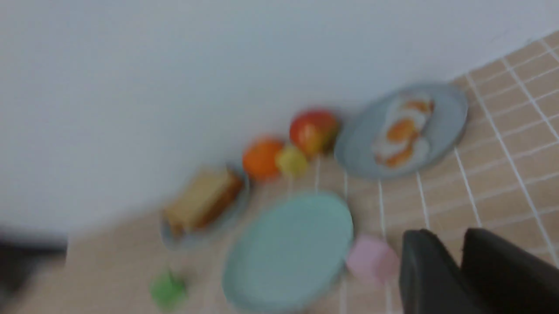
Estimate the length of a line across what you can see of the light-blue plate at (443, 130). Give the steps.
Actual span: about 18.2 cm
Opposite edges: (339, 163), (467, 101)
Apparent span = sqrt((467 - 339)^2 + (163 - 101)^2) = 142 px
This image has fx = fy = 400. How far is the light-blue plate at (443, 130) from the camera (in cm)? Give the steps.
Depth = focal length * actual span / apparent span = 400 * 18.2 / 142 = 51.3 cm
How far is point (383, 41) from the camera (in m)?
0.549
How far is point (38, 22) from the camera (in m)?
0.552
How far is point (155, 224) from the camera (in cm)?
78.6
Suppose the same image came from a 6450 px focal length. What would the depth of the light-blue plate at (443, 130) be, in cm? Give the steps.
Depth = focal length * actual span / apparent span = 6450 * 18.2 / 142 = 826.7 cm
